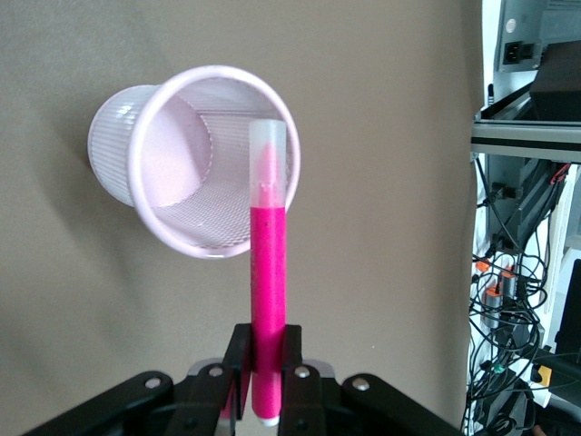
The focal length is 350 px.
| depth at point x=432, y=183 | 49.8cm |
| depth diff point x=427, y=269 - point x=275, y=125 | 41.4cm |
| point x=120, y=113 depth | 18.6cm |
| point x=76, y=193 distance from lens | 21.7cm |
| true distance point x=427, y=269 to point x=262, y=74 | 40.4cm |
